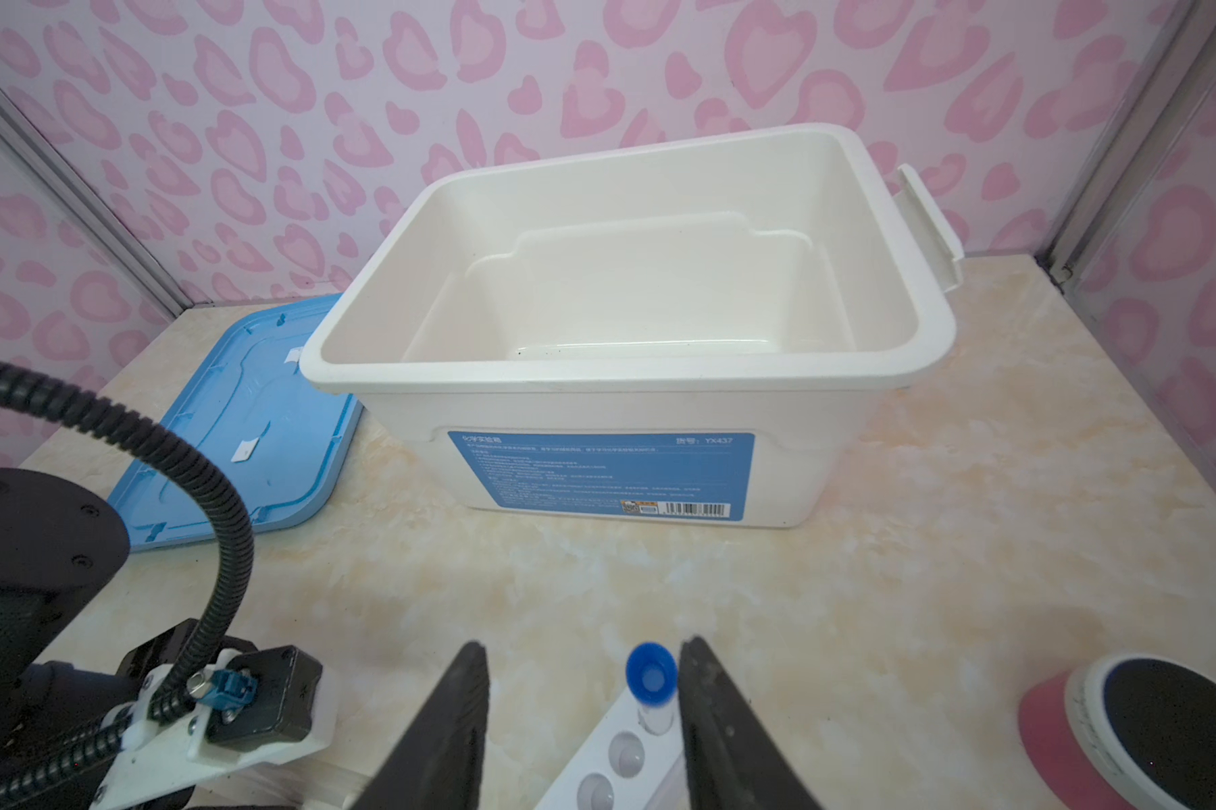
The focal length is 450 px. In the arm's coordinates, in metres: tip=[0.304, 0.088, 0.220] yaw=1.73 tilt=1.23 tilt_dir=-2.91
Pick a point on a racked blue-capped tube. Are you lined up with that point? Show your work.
Racked blue-capped tube: at (650, 677)
Spot straight below the gripper: (647, 774)
Error right in the picture: about 0.012 m
Error up in the picture: about 0.011 m
Picture right, in the arm's axes = (cos(yaw), sin(yaw)) = (cos(1.73), sin(1.73)) = (-0.159, 0.987)
Picture up, in the arm's axes = (-sin(yaw), cos(yaw)) = (-0.987, -0.159)
Move = error right * picture right + error up * picture up = 0.012 * (-0.159, 0.987) + 0.011 * (-0.987, -0.159) = (-0.013, 0.010) m
Goal = tip + move = (0.304, 0.088) + (-0.013, 0.010) = (0.291, 0.098) m
Length of the move = sqrt((-0.013)^2 + 0.010^2) = 0.016 m
Lined up (within 0.02 m)? 0.016 < 0.02, so yes
